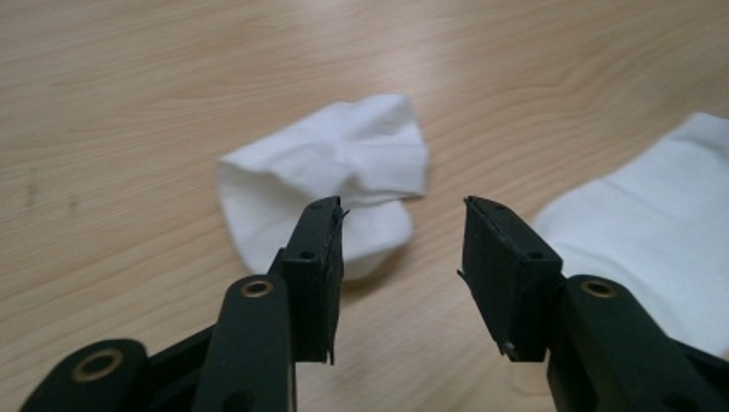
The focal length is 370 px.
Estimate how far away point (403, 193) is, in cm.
18.3
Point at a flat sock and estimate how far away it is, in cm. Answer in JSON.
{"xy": [654, 232], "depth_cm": 17.1}
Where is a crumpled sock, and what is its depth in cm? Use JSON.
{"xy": [332, 175], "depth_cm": 15.9}
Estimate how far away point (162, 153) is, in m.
0.211
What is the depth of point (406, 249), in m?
0.171
